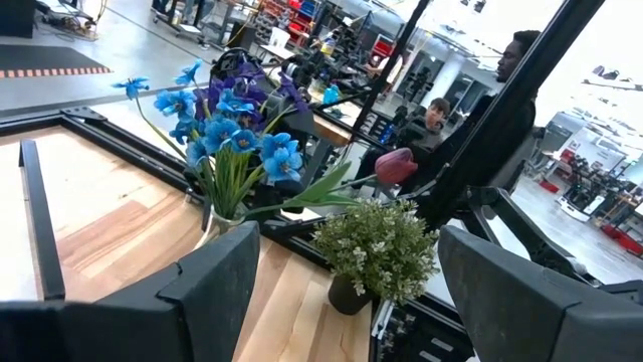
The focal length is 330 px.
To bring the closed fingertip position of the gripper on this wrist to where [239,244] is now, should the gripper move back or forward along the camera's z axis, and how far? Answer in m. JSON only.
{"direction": "back", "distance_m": 0.023}

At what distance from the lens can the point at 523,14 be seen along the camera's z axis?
392.9cm

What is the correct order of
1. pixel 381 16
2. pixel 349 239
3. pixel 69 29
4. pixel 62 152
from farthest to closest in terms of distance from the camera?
pixel 381 16
pixel 69 29
pixel 62 152
pixel 349 239

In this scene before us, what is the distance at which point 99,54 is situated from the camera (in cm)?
334.8

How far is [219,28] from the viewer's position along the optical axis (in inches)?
193.61

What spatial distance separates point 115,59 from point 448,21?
13.203 ft

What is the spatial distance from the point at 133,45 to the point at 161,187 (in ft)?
14.27

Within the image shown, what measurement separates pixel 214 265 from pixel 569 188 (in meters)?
5.61

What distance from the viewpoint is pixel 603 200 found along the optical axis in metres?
4.34

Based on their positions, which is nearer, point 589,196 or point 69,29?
point 69,29

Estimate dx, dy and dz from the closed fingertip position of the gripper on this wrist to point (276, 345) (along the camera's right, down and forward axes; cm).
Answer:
(-7.7, 21.3, 35.5)

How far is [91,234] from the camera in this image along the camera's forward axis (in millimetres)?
478

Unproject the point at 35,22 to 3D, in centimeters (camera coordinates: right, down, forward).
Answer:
(-289.4, -161.8, 324.0)

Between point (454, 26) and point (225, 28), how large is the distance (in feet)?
10.73

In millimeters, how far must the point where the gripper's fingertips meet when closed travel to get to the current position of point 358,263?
395

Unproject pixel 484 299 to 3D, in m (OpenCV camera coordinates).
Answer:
(0.041, 0.029, 0.081)

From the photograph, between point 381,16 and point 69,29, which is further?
point 381,16

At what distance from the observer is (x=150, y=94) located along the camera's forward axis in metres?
3.08

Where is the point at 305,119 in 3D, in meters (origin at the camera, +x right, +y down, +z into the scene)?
(-0.028, -0.100, 0.506)

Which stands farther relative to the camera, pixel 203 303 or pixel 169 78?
pixel 169 78

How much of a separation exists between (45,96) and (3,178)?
8.008 feet

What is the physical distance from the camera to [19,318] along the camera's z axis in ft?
0.12

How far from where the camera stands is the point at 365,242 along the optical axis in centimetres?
50.4

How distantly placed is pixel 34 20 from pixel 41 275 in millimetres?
3977

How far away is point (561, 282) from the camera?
6.8cm

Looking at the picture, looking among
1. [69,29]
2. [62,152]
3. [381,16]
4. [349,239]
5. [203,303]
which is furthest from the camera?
[381,16]

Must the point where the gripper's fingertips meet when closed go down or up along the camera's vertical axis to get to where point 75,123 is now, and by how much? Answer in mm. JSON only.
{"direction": "up", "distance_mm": 144}
